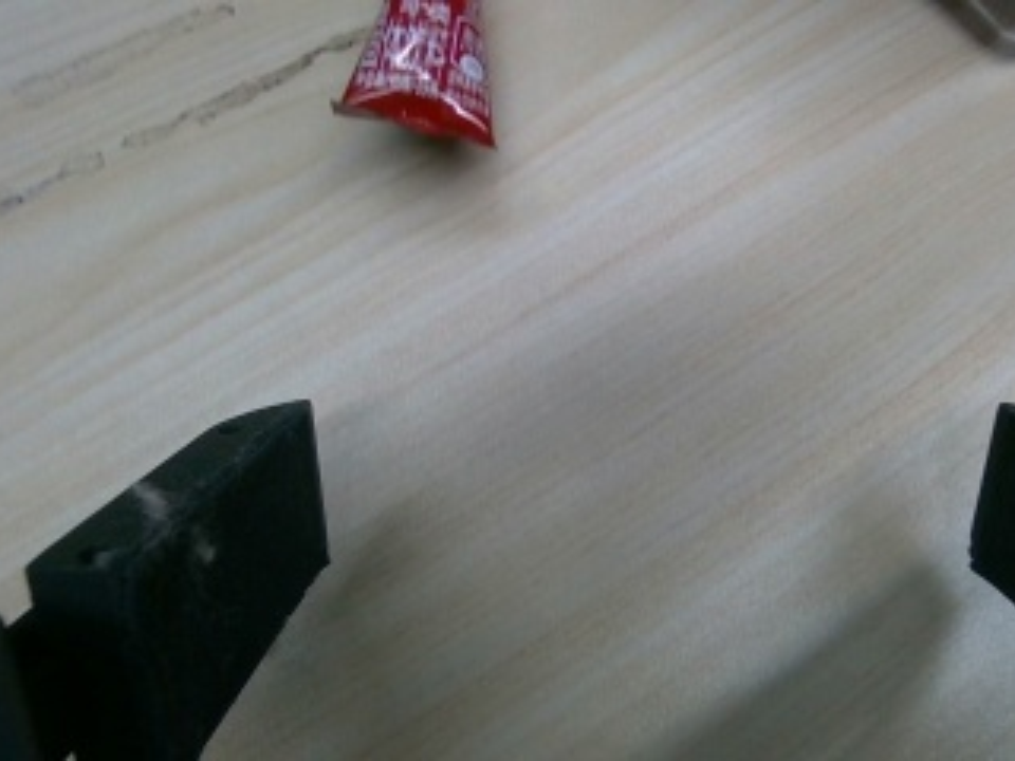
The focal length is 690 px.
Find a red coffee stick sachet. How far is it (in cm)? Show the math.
Position in the image: (420, 74)
Endpoints: (356, 72), (486, 72)
Size in pixels = 486 - 356 = 130 px
Actual size ~ 2.2 cm
Depth = focal length * actual size / size in pixels = 690 * 2.2 / 130 = 11.7 cm
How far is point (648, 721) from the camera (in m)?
0.096
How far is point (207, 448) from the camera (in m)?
0.072
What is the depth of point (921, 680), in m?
0.097
